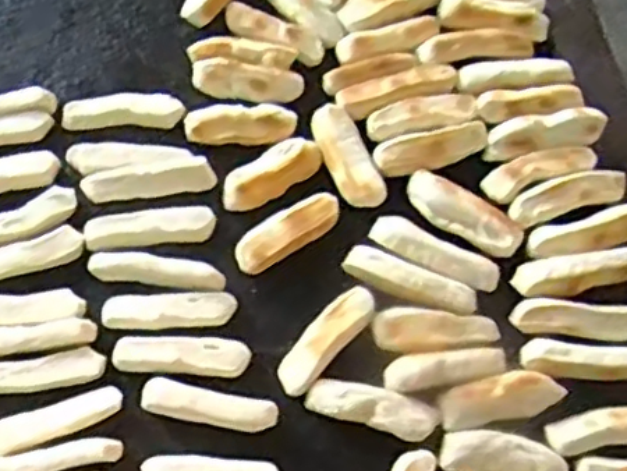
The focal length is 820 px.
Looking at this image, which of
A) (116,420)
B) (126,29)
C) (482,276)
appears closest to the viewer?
(116,420)

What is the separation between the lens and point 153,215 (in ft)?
1.446

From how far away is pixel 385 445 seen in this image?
421 mm

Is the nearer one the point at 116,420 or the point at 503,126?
the point at 116,420

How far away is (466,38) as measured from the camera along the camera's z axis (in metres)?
0.509

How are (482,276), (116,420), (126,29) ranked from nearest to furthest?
(116,420) → (482,276) → (126,29)

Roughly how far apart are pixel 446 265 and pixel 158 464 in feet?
0.605

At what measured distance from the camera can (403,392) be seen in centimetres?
42.4

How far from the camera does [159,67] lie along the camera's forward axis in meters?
0.496

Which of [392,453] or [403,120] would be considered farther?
[403,120]

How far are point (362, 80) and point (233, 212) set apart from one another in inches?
4.33

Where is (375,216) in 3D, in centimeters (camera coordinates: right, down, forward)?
(3.4, -1.0, 46.3)

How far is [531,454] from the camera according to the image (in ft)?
1.392

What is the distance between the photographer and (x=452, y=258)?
0.451 m

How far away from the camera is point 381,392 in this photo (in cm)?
42.2

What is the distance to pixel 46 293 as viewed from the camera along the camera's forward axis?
0.419 meters

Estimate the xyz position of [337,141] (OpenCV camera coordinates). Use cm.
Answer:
(1.3, -5.3, 47.0)

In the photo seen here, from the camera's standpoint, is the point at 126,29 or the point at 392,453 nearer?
the point at 392,453

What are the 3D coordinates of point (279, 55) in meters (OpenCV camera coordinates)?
(-0.021, -0.107, 0.490)

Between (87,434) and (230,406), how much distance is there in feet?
0.237

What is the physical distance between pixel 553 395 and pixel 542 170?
5.10 inches

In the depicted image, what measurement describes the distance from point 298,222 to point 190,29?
0.150m

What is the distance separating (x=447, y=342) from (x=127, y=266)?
0.172m
